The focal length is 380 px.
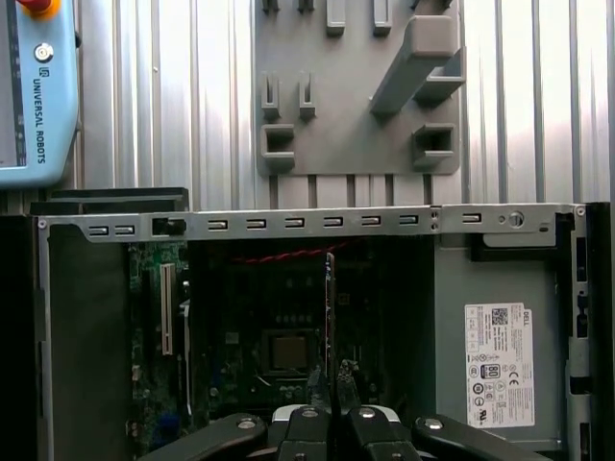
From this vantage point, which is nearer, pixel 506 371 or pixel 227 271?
pixel 506 371

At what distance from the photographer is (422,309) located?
0.852 ft

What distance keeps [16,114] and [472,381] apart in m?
0.446

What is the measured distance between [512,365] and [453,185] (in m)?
0.206

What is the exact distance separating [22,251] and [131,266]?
156 millimetres

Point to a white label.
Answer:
(500, 365)

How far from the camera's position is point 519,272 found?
0.772ft

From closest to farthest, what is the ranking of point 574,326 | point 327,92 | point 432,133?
point 574,326 < point 432,133 < point 327,92

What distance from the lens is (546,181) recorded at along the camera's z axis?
1.291 feet

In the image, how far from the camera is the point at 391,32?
38.5 centimetres

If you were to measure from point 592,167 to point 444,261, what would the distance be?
281 millimetres

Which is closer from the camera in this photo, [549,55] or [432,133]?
[432,133]

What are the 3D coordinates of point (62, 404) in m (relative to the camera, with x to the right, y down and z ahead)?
(-0.158, 0.110, 0.244)

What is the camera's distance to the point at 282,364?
369 mm

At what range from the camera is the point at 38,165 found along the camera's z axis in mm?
352

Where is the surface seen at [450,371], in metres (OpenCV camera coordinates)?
(0.089, 0.084, 0.235)

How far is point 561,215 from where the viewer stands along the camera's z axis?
0.737 feet

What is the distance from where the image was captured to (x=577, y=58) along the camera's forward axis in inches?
15.56
